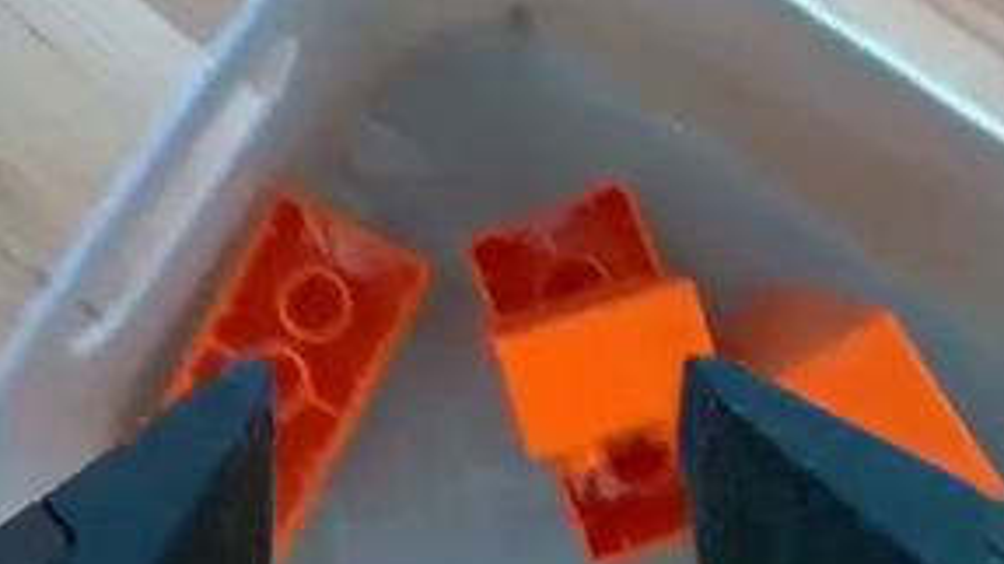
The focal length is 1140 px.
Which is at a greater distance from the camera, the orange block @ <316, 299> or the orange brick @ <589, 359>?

The orange block is more distant.

